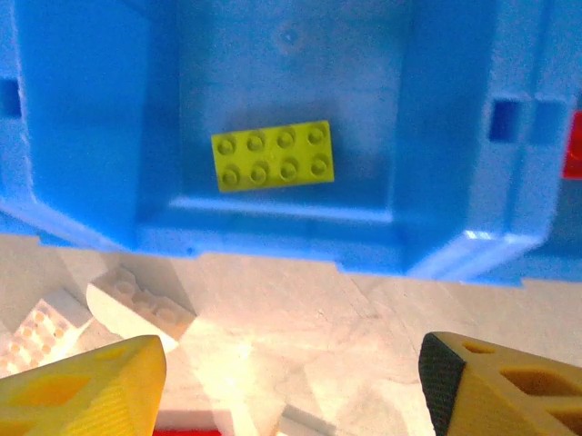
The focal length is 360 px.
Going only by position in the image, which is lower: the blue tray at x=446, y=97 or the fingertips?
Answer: the fingertips
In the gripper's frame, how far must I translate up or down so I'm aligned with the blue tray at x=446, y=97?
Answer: 0.056 meters up
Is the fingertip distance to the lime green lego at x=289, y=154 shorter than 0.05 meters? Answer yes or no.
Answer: no
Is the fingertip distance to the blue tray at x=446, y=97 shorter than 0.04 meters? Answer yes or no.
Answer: no
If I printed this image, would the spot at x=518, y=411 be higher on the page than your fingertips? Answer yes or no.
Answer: no
